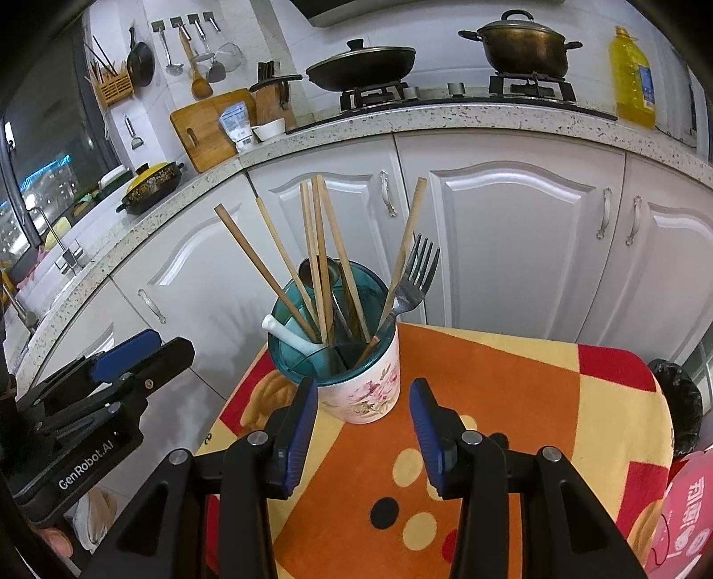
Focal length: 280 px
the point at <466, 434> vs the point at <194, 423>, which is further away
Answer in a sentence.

Measured from the camera, the farther of the point at <466, 434> and the point at <194, 423> is the point at <194, 423>.

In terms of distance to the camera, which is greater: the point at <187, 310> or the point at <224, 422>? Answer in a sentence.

Of the point at <187, 310> and the point at <224, 422>, the one farther from the camera is the point at <187, 310>.

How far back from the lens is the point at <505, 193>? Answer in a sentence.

The point at <505, 193> lies at roughly 0.422 m from the camera.

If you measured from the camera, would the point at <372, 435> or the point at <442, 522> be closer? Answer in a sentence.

For the point at <372, 435> versus the point at <442, 522>, closer to the camera is the point at <442, 522>.

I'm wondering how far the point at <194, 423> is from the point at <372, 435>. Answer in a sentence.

The estimated distance from the point at <194, 423> to the point at <372, 435> is 0.645 m.

